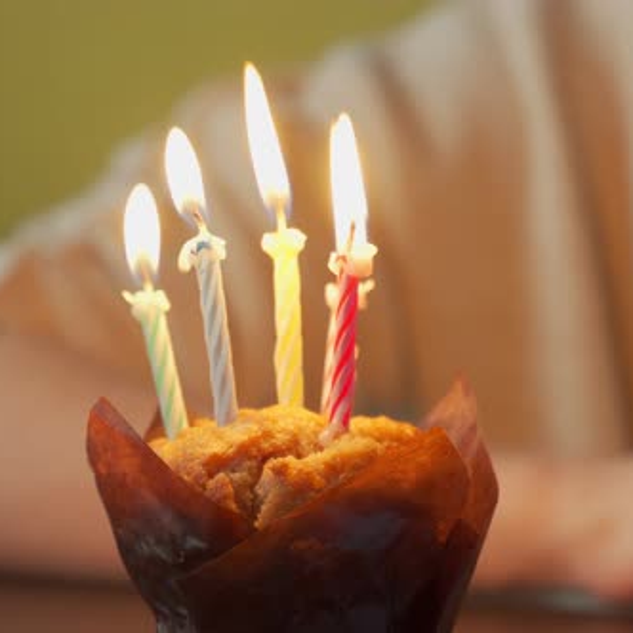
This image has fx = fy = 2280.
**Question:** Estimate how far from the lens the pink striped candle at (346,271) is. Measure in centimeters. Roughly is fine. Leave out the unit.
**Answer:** 48

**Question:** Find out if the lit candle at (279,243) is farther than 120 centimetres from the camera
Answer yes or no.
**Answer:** no

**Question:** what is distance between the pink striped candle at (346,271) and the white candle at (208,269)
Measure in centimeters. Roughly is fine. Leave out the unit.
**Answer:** 3

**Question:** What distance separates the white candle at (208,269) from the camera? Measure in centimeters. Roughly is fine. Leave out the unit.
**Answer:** 47

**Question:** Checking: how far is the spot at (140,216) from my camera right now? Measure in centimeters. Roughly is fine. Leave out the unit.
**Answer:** 51

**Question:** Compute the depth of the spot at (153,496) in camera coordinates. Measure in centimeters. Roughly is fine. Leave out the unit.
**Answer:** 46

